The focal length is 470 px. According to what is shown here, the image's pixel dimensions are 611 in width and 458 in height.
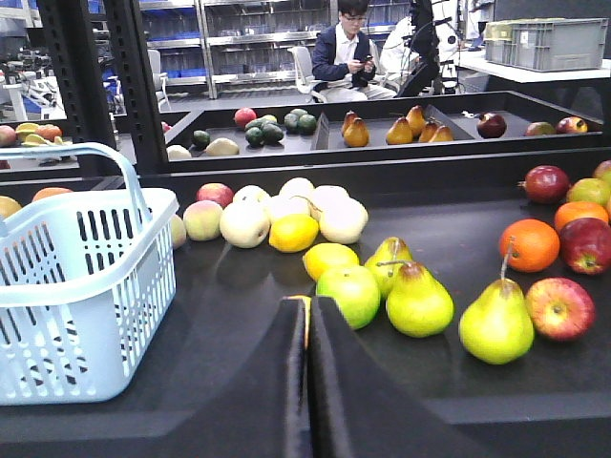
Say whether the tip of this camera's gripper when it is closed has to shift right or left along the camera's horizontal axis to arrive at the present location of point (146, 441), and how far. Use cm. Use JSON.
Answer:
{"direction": "left", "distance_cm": 12.0}

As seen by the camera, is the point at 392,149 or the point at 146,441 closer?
the point at 146,441

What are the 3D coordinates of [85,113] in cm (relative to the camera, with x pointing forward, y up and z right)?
(102.8, 22.3, -47.3)

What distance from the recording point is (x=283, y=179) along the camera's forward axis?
1.026 metres

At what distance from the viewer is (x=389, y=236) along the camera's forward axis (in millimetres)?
830

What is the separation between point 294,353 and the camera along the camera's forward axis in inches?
3.47

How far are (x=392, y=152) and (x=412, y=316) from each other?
64.3cm

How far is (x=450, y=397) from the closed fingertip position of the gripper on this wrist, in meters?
0.405

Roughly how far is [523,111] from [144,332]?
1.480 meters

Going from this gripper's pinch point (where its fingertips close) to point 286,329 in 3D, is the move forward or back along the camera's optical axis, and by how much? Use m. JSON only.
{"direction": "back", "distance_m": 0.023}

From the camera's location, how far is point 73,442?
0.364m

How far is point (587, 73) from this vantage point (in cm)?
207.6

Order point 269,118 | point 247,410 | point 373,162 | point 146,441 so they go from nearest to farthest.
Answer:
point 247,410 → point 146,441 → point 373,162 → point 269,118

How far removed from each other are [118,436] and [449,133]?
105.0cm

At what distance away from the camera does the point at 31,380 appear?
46.9 centimetres

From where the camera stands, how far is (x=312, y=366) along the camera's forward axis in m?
0.102

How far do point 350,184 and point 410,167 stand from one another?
0.133 metres

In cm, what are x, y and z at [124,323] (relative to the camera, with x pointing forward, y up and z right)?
(48.9, -11.1, -18.5)

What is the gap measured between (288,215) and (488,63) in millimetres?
2384

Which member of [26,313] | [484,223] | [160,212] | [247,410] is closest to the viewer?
[247,410]

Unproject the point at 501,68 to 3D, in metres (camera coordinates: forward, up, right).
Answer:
(2.520, 0.786, 1.045)

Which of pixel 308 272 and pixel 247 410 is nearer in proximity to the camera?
pixel 247 410

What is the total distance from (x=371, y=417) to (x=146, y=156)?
3.462 ft

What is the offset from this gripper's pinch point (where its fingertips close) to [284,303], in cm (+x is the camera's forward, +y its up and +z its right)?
(-1.0, 0.9, -0.5)

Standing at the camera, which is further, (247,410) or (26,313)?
(26,313)

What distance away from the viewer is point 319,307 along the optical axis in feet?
0.360

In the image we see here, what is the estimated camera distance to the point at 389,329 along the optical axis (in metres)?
0.577
